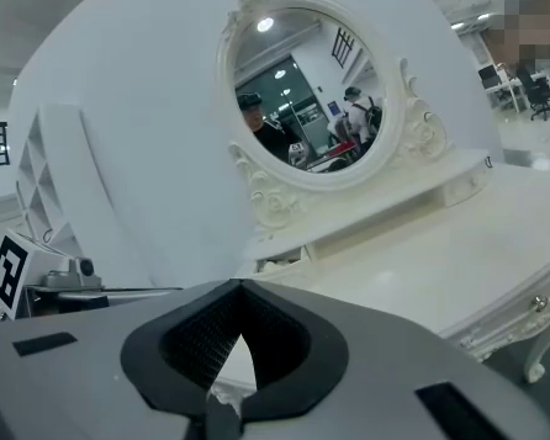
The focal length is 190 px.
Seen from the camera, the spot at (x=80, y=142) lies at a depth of 0.594 m.
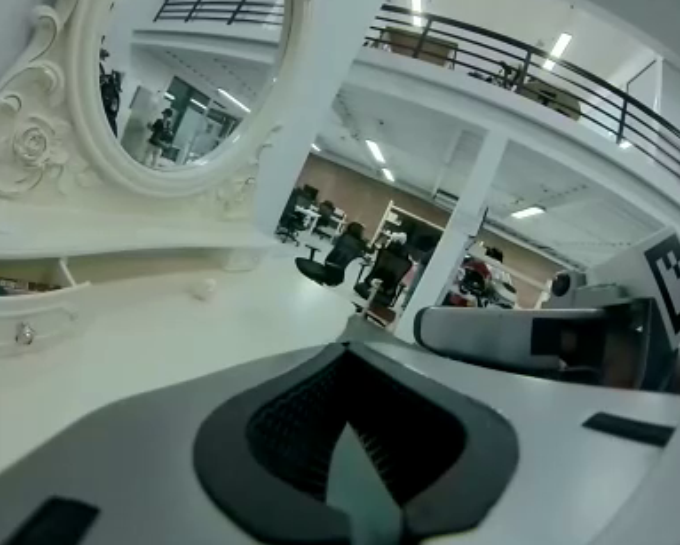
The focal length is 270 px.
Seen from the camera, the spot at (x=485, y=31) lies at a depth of 2.144 m.
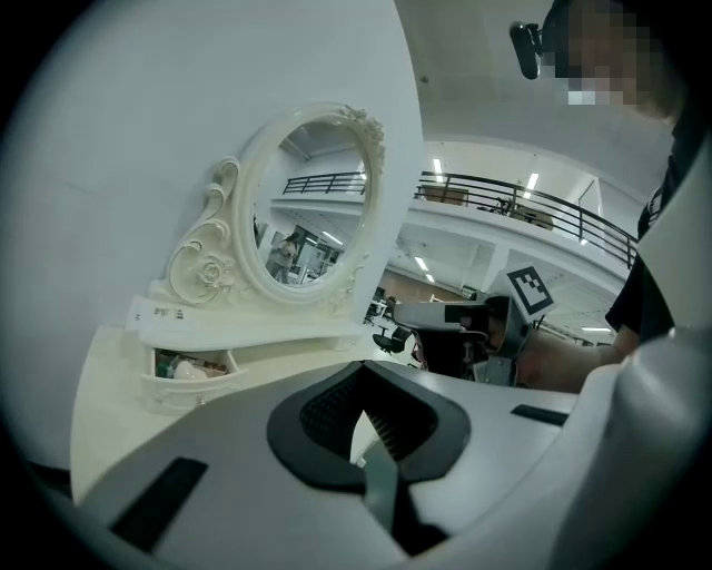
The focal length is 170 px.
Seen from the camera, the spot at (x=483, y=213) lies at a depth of 2.193 m.
